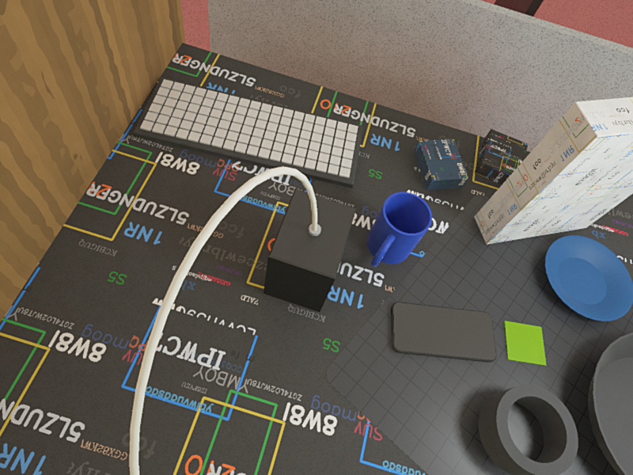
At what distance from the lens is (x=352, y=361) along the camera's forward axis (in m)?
0.611

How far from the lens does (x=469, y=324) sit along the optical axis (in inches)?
25.72

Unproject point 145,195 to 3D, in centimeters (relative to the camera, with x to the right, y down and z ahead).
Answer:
(-25.6, -6.3, 68.4)

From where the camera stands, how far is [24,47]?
0.468m

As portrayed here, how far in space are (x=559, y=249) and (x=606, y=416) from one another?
0.816 ft

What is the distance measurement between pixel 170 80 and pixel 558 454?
791mm

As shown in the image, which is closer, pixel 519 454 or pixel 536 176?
pixel 519 454

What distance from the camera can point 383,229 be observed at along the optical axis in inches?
24.93

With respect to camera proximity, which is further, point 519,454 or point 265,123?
point 265,123

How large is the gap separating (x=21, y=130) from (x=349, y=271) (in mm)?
443

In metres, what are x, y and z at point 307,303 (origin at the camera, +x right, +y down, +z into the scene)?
(-0.012, 0.090, 0.621)

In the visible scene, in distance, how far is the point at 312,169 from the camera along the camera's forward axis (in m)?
0.734

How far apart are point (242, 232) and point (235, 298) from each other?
10.4 centimetres

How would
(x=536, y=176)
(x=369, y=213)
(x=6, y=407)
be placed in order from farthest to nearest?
(x=369, y=213), (x=536, y=176), (x=6, y=407)

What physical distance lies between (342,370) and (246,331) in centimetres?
13.7

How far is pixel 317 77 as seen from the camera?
1.047 m

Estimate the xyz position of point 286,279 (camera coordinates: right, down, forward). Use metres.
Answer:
(-0.037, 0.052, 0.572)

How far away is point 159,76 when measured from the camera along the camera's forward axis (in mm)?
795

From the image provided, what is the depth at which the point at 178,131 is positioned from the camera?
728 millimetres

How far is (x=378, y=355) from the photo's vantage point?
62.0 cm

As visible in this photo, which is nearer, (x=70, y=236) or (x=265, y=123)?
(x=70, y=236)

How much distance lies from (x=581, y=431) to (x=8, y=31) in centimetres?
81.6

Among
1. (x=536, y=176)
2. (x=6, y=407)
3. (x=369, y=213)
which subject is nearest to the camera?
(x=6, y=407)
